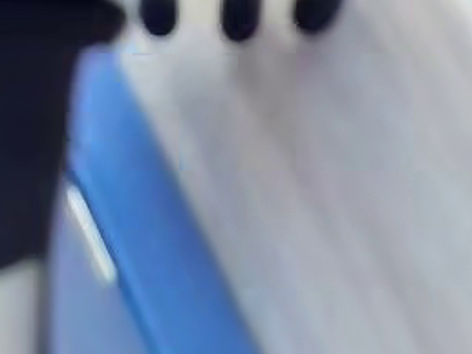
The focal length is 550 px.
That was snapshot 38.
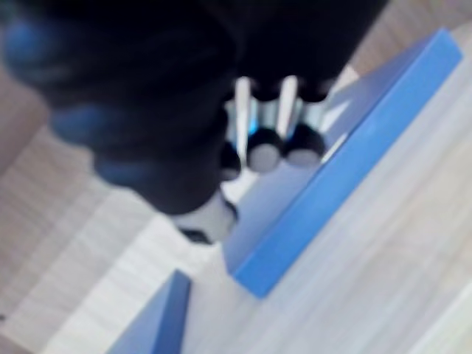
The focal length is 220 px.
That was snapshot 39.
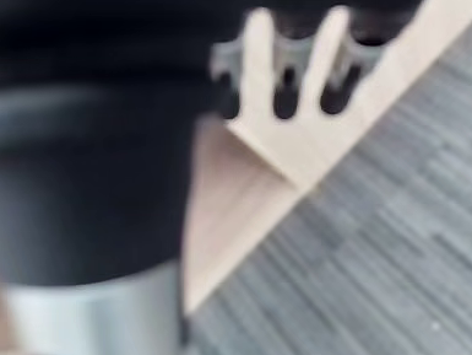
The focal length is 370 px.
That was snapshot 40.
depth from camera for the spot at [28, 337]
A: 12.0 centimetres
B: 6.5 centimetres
B: 6.5 centimetres
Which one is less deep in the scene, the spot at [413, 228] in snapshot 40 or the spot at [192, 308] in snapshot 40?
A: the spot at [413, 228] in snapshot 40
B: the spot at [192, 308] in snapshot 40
A: the spot at [413, 228] in snapshot 40
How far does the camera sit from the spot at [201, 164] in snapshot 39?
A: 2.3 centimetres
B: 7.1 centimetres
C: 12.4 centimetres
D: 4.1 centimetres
B: 7.1 centimetres
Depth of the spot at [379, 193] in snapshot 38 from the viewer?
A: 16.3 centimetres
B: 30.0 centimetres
A: 16.3 centimetres
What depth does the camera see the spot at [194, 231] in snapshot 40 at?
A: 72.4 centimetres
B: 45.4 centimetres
A: 72.4 centimetres
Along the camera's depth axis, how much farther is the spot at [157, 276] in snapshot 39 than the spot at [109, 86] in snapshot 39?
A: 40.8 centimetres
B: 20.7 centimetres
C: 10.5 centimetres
A: 40.8 centimetres
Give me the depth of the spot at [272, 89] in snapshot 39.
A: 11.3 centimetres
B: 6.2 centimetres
A: 11.3 centimetres
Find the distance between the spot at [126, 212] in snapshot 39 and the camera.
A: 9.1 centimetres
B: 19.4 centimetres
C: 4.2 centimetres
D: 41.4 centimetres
D: 41.4 centimetres
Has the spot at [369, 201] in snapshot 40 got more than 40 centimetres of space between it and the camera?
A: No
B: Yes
B: Yes
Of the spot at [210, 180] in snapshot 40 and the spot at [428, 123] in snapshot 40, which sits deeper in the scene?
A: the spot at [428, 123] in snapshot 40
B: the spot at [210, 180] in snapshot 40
B: the spot at [210, 180] in snapshot 40
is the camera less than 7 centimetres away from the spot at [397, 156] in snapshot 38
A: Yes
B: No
B: No
